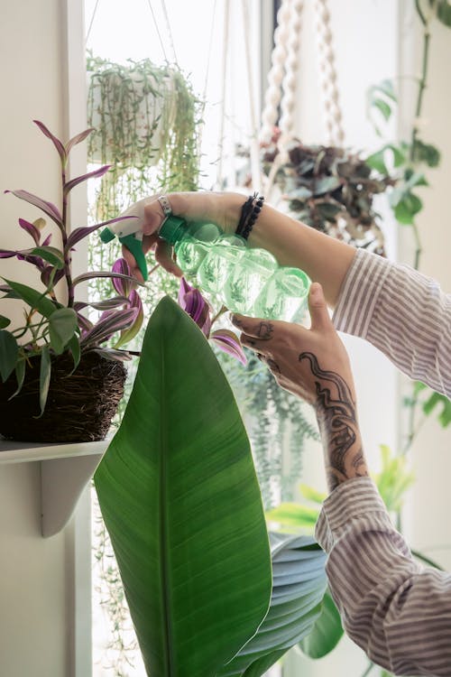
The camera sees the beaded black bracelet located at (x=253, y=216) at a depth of 156.4 cm.
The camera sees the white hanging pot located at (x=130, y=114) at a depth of 161.6 cm.
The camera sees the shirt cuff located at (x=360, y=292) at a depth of 157.4 cm.
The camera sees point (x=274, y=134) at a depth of 215.0 cm.
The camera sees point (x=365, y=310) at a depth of 157.6 cm.
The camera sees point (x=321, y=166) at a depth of 209.3 cm.
